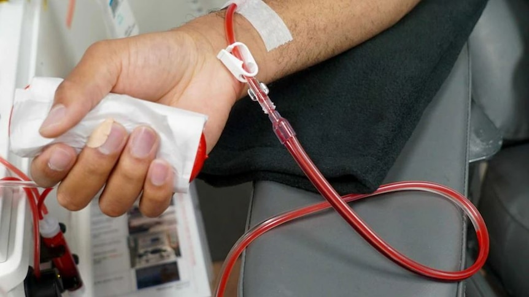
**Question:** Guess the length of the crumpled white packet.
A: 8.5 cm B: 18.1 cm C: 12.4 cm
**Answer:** C

